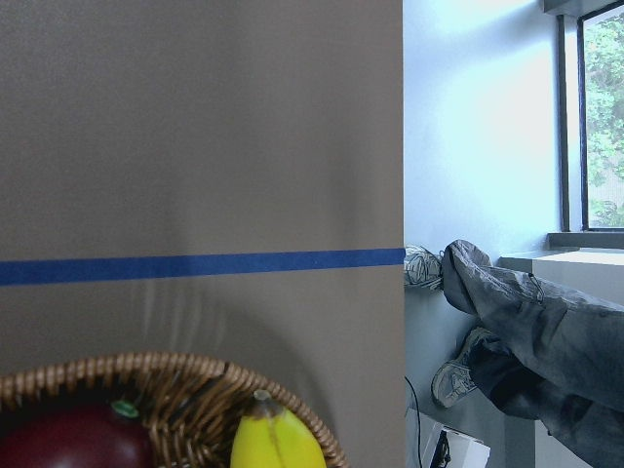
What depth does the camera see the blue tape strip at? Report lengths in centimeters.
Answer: Roughly 18.7cm.
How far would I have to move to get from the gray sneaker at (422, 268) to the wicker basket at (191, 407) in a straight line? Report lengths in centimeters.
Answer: Roughly 110.5cm.
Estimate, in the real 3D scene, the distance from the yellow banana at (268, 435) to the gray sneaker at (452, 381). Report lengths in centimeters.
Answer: Roughly 127.7cm.
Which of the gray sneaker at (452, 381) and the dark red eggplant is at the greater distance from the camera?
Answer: The gray sneaker.
